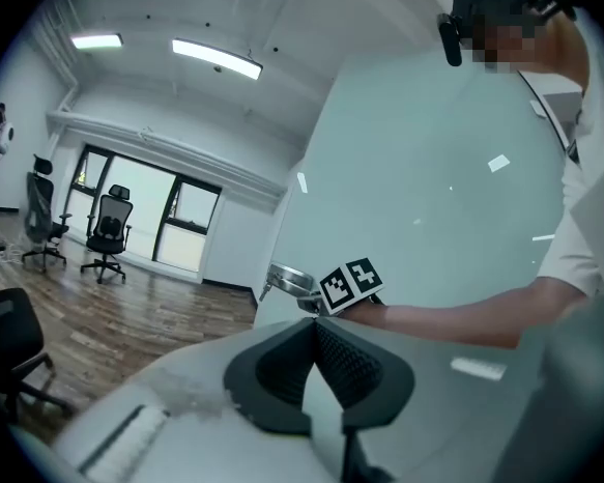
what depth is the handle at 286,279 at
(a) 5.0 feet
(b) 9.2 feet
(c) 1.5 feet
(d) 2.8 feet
c

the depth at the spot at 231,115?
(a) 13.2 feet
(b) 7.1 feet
b

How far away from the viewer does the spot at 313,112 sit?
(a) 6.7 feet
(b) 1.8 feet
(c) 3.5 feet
a

